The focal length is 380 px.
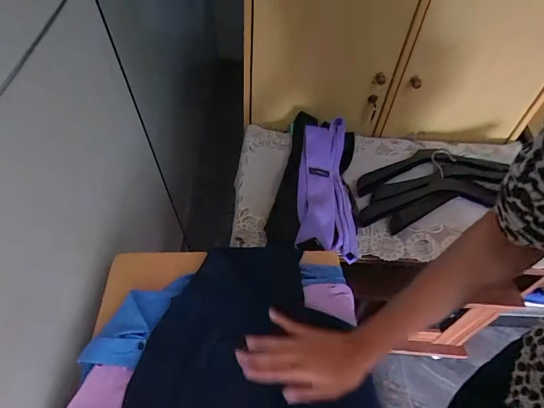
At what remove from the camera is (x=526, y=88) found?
954 mm

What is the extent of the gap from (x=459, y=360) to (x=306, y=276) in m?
0.915

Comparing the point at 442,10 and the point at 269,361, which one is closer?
the point at 269,361

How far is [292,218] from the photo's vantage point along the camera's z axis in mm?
772

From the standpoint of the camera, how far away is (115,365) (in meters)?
0.515

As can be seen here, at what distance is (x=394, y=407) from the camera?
122.9 centimetres

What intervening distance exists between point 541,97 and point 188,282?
3.138ft

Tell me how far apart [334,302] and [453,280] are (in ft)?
0.657

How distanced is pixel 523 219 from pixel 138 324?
491 millimetres

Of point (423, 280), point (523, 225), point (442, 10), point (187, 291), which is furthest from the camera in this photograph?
point (442, 10)

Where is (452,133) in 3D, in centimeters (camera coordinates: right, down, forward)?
(47.6, -18.6, 103.5)

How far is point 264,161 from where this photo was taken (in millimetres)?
950

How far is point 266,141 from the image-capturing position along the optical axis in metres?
0.991

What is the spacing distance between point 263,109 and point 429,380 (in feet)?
3.302

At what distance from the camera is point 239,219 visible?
81.8 centimetres

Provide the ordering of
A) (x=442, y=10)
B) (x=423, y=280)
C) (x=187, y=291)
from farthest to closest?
(x=442, y=10) → (x=187, y=291) → (x=423, y=280)

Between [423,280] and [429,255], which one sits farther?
[429,255]

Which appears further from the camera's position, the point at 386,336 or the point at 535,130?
the point at 535,130

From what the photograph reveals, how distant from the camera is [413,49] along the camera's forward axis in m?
0.845

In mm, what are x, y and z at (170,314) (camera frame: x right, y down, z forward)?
(-157, 171, 572)

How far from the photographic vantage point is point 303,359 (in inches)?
19.33

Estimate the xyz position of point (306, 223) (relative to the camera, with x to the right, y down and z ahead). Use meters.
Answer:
(0.070, 0.040, 0.770)

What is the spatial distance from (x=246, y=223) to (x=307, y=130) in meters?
0.250
